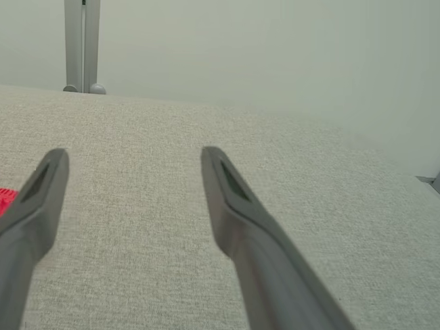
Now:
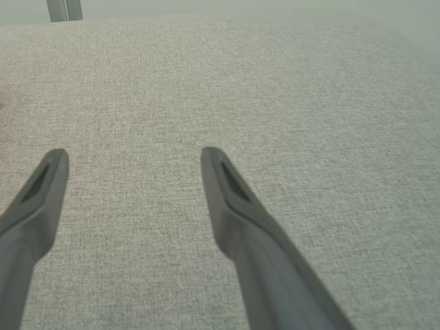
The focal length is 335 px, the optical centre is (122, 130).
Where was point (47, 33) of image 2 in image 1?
[67, 106]
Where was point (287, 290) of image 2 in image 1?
on the gripper
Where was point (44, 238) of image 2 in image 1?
on the gripper
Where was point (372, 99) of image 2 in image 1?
[361, 227]
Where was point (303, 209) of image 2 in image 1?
out of view
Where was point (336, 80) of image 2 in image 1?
[329, 202]
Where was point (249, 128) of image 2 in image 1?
hidden
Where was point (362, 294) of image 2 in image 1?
out of view
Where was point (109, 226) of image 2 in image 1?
out of view
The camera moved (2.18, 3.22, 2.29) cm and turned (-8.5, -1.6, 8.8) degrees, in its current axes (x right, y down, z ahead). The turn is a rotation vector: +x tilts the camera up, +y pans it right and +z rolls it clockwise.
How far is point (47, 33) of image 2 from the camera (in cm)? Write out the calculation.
In image 1: (67, 106)
Lens distortion: small
Corrected for the turn = (67, 106) rotated by (8.5, 1.6, -8.8) degrees = (69, 64)
Parallax in y = 64 - 33 = 31 px
Pixels from centre = 64 - 130 = -66 px
Depth = (focal length * move down - pixels from centre * move ahead) / parallax = (335 * 3.22 - (-66) * 2.29) / 31 = (1078.7 - (-151.14)) / 31 = 1229.84 / 31 = 39.7 cm
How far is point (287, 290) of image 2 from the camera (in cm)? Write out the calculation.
In image 1: it moves with the camera, so can't triangulate
Depth by eye ~ 6.2 cm
